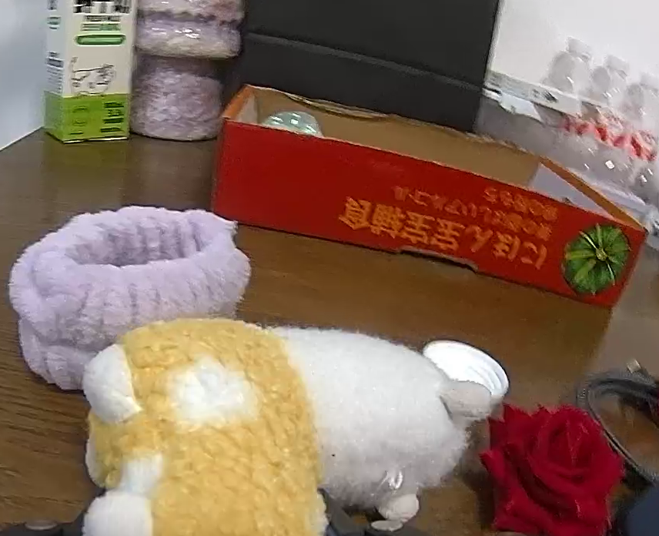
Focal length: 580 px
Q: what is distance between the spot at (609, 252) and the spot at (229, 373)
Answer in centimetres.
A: 36.8
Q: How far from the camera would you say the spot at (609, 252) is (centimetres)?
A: 40.6
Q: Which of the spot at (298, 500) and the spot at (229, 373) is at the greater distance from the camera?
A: spot at (229, 373)
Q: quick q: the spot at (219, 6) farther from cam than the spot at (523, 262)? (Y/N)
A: Y.
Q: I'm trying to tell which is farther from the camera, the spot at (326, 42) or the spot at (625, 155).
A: spot at (625, 155)
